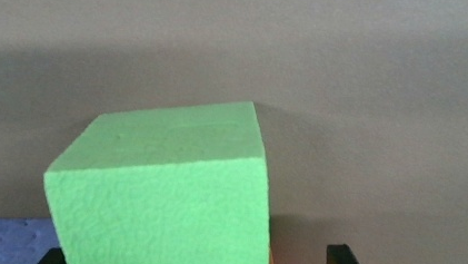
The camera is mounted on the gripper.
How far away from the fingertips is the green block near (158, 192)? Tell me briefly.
5.9 cm from the fingertips.
